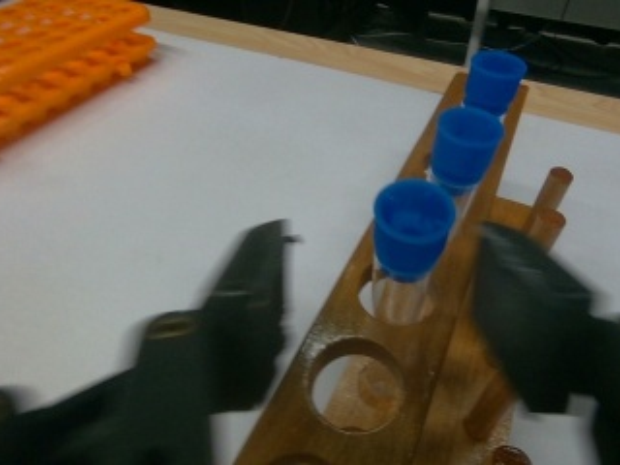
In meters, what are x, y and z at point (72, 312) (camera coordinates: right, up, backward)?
(-0.121, -0.041, -0.224)

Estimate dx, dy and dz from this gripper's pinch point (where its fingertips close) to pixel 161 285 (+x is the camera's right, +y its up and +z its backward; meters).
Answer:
(-0.096, -0.022, -0.120)

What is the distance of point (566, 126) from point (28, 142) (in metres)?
0.411

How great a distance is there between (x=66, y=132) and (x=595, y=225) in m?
0.380

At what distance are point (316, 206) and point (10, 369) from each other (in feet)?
0.575

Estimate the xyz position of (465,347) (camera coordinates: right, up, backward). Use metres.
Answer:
(0.067, -0.050, -0.177)

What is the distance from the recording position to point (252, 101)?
356mm

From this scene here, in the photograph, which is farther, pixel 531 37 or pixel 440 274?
pixel 531 37

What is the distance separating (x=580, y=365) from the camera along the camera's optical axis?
0.066m

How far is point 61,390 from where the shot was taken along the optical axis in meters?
0.195

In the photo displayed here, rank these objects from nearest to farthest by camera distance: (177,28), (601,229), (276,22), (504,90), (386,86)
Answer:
(504,90) < (601,229) < (386,86) < (177,28) < (276,22)

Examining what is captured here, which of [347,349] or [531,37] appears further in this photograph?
[531,37]

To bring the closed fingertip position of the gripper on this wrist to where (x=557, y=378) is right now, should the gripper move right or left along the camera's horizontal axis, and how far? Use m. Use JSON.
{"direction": "right", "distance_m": 0.025}

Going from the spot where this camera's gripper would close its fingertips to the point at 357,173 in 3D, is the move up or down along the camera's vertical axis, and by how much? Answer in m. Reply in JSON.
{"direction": "up", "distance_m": 0.046}

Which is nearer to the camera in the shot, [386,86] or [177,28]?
[386,86]

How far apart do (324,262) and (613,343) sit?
17.9 centimetres

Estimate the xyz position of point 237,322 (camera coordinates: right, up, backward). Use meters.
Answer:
(-0.012, -0.015, -0.072)

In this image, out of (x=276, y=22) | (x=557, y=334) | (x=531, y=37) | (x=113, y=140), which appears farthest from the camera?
(x=531, y=37)

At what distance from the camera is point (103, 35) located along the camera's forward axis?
357 mm

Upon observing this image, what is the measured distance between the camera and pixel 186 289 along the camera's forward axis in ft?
0.749

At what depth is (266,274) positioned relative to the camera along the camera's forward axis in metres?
0.079

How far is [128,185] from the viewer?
0.291 m

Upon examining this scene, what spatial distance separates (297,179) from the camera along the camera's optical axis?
0.934 ft

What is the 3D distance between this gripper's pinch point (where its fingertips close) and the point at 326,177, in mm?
178

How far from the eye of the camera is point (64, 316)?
22.2 cm

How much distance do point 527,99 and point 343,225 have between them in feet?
0.802

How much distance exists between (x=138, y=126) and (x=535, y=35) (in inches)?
76.68
